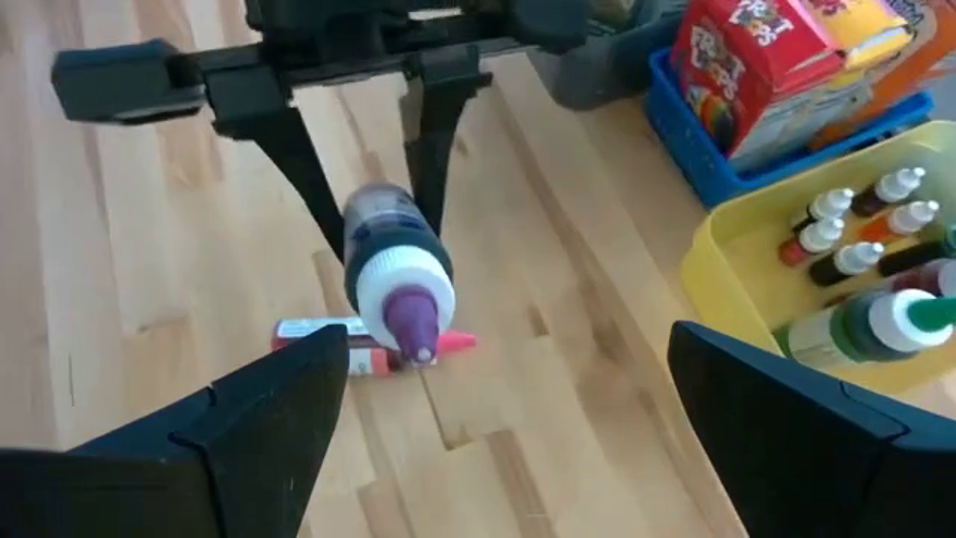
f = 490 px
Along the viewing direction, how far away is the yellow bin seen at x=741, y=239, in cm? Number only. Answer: 34
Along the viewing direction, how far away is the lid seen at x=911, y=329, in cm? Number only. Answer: 22
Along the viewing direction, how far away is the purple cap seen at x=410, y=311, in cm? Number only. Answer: 13
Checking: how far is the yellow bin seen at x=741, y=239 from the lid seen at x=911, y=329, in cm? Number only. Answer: 13
